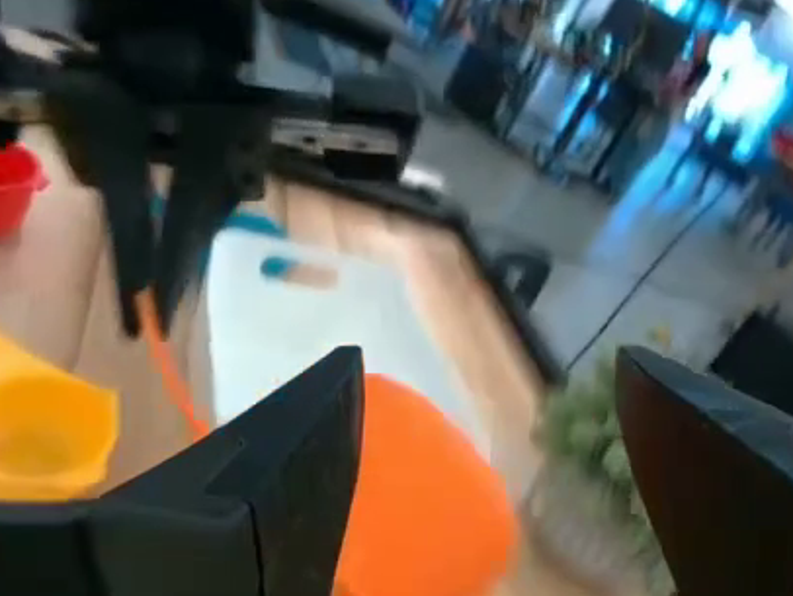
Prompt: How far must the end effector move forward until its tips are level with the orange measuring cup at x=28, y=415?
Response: approx. 17.0 cm

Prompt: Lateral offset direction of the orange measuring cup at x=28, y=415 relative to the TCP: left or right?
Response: left

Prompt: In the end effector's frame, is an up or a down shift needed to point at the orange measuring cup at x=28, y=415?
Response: down

